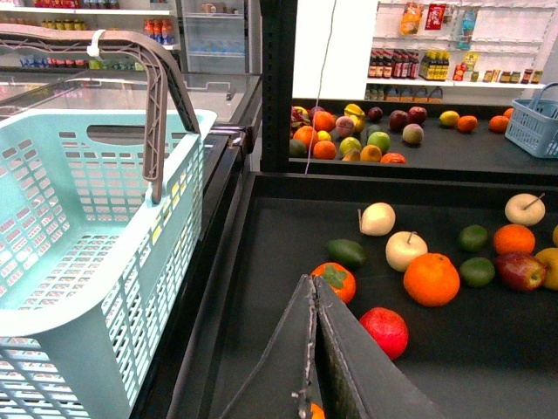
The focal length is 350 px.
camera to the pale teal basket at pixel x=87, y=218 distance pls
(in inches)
Its depth is about 22.0 inches.
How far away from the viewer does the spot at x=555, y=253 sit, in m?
Looks like 0.698 metres.
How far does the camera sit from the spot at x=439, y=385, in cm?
I'd estimate 52.0 centimetres.
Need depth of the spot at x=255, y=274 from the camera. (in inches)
It's roughly 28.2 inches from the lens.
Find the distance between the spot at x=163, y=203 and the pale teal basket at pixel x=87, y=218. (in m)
I'd say 0.360 metres.
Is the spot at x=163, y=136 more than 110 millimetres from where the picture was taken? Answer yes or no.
Yes.
